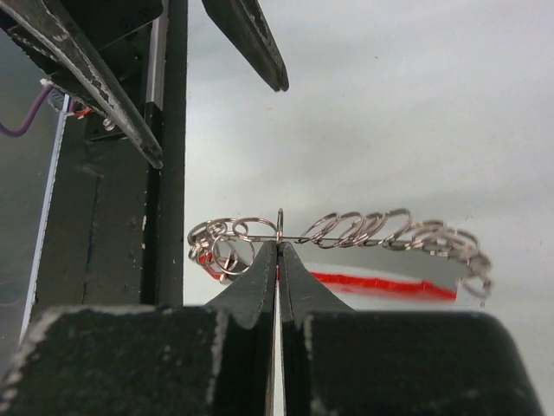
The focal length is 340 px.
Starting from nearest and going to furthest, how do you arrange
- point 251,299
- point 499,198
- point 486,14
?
point 251,299, point 499,198, point 486,14

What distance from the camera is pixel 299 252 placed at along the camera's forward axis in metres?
0.30

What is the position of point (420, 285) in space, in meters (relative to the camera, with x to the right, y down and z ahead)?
(0.115, 0.062, 0.278)

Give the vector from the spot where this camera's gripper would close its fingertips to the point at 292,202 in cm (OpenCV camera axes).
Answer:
(1.2, -2.4, 16.9)

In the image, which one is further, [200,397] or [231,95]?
[231,95]

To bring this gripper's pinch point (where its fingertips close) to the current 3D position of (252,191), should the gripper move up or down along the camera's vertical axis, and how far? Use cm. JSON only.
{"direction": "up", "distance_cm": 3.5}

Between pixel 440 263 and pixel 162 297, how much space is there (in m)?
0.25

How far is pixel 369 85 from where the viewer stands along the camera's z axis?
34.4cm

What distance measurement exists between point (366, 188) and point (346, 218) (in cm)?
3.4

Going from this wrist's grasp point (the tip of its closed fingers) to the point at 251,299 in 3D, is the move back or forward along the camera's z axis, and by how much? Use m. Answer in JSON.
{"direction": "back", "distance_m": 0.065}

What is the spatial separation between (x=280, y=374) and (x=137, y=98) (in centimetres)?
38.3

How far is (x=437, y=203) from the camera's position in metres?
0.29

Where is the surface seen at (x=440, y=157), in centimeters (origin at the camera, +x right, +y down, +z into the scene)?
(14.4, -4.8, 30.4)

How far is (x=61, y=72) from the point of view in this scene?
0.15 meters

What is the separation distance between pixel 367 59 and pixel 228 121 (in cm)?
16.2

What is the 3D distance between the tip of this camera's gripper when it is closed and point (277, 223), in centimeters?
15.9

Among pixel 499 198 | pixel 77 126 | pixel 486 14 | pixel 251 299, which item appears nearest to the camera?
pixel 251 299

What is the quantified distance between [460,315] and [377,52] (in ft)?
1.24

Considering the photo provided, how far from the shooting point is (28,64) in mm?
467

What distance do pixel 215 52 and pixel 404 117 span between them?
0.23m

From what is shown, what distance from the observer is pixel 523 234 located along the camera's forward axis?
269mm

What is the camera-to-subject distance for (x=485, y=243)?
27.2 centimetres

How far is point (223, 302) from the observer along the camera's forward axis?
8.1 cm

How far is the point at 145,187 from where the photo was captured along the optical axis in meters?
0.35

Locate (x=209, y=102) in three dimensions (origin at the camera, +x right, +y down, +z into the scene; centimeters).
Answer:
(-8.1, -12.1, 38.0)

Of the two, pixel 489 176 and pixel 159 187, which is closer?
pixel 489 176

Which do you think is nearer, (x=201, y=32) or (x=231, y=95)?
(x=231, y=95)
